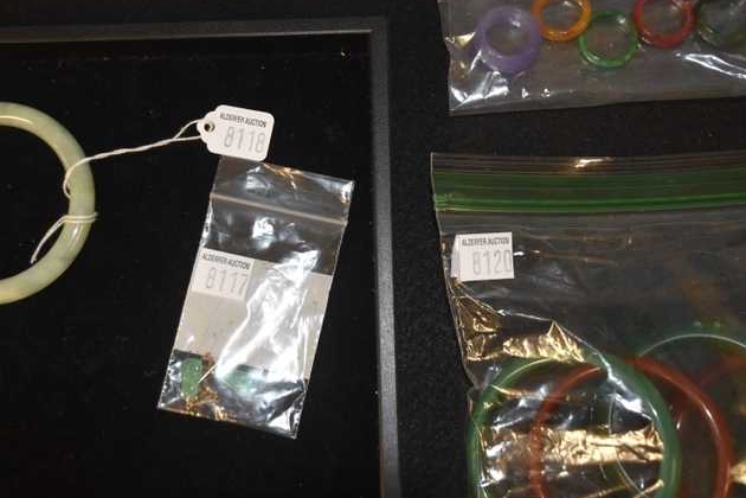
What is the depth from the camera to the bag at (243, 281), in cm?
28.3
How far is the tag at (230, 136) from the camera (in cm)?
29.3
